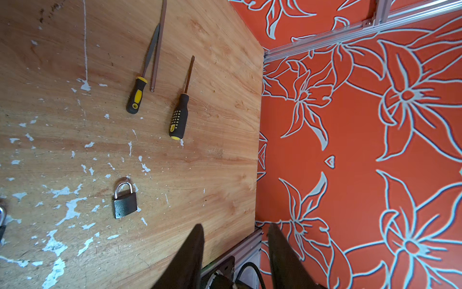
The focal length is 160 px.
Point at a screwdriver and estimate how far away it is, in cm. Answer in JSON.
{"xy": [180, 112], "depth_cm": 32.9}
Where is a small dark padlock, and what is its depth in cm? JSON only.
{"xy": [125, 207], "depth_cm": 25.9}
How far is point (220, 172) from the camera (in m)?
0.469
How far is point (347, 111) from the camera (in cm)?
57.2
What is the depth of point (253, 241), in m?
0.633
